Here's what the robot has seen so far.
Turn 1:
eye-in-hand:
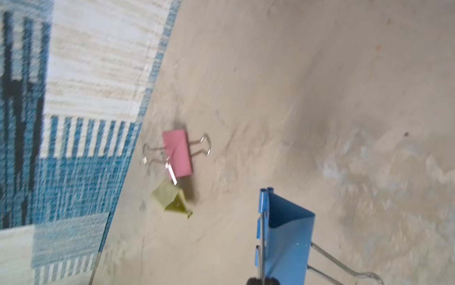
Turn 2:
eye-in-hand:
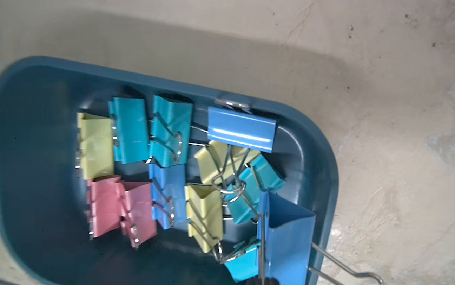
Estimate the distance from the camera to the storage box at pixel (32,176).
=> 22.2 cm
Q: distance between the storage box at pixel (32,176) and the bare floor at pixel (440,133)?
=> 34.1 cm
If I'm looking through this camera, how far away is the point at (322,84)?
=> 19.3 cm
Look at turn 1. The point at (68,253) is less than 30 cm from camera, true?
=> nope
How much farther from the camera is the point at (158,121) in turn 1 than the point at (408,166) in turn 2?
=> 16.1 cm
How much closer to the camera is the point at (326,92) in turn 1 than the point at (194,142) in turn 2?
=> 5.8 cm
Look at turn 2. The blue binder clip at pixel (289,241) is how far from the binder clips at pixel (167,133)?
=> 13.2 cm
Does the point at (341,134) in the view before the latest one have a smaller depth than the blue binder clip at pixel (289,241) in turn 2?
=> nope
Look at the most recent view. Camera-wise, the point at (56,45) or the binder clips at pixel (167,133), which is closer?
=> the binder clips at pixel (167,133)
